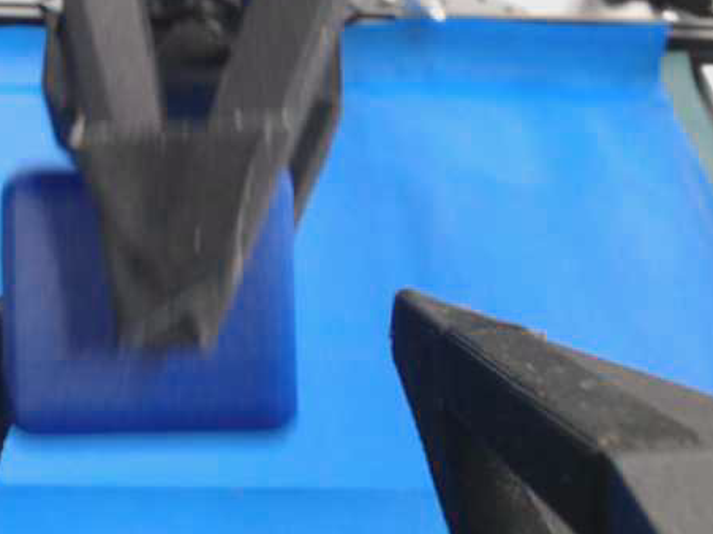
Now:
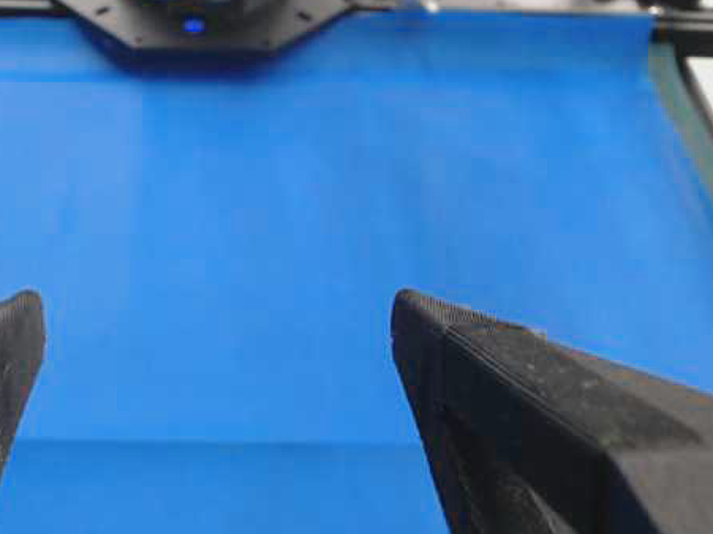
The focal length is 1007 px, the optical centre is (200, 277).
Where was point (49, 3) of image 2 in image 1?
[39, 11]
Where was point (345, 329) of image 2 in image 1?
[344, 361]
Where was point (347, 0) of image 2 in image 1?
[348, 7]
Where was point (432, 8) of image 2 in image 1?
[437, 15]
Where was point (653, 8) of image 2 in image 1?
[667, 14]
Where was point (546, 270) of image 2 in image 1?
[555, 297]
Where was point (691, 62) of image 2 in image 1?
[707, 72]
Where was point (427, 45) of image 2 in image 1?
[431, 54]
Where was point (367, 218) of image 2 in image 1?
[368, 241]
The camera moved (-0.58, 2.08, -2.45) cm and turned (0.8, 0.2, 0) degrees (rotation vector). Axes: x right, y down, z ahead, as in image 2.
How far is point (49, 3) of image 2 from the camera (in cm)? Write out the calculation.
In image 1: (39, 11)
Lens distortion: small
Without the rotation = (39, 11) rotated by (-0.8, -0.2, 0) degrees = (36, 26)
Shift in y = 26 - 3 = 23 px
Pixels from centre = 26 - 277 = -251 px
Depth = (focal length · move down - pixels from centre · move ahead) / shift = (1007 · 2.08 - (-251) · (-2.45)) / 23 = (2094.56 - 614.95) / 23 = 1479.61 / 23 = 64.3 cm
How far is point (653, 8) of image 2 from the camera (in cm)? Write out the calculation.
In image 1: (667, 14)
Lens distortion: small
Without the rotation = (667, 14) rotated by (-0.8, -0.2, 0) degrees = (661, 29)
Shift in y = 29 - 8 = 21 px
Pixels from centre = 29 - 277 = -248 px
Depth = (focal length · move down - pixels from centre · move ahead) / shift = (1007 · 2.08 - (-248) · (-2.45)) / 21 = (2094.56 - 607.6) / 21 = 1486.96 / 21 = 70.8 cm
